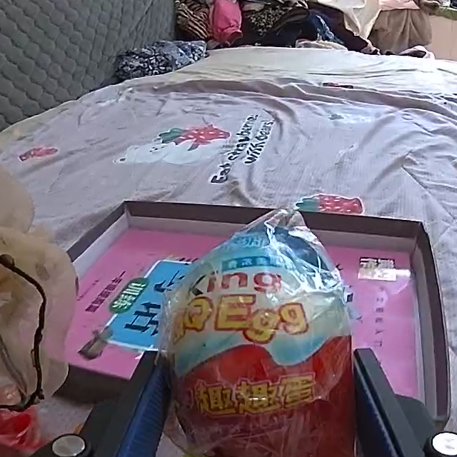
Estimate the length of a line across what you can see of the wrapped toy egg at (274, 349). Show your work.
True size ≈ 4.7 cm
Edge pixels: (161, 354), (353, 346)
Apparent size = √((353 - 161)² + (354 - 346)²) = 192 px
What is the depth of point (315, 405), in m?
0.094
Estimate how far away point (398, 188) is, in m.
0.496
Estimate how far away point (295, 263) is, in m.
0.113
